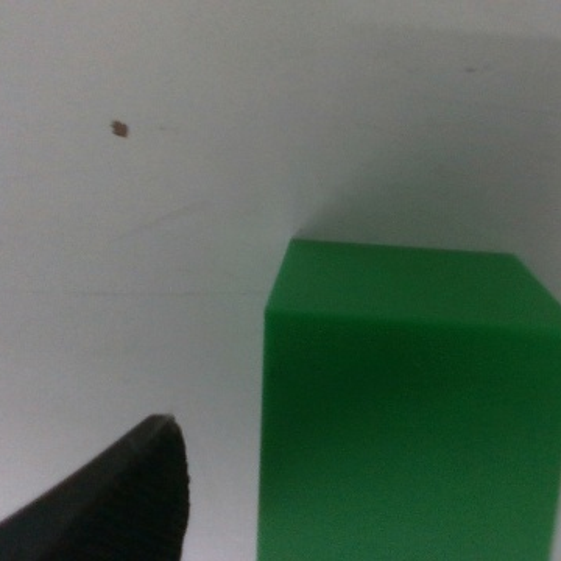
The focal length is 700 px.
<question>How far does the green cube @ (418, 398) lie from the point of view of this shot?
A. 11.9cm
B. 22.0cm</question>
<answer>A.</answer>
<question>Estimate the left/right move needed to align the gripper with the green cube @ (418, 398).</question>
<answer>right by 0.3cm</answer>
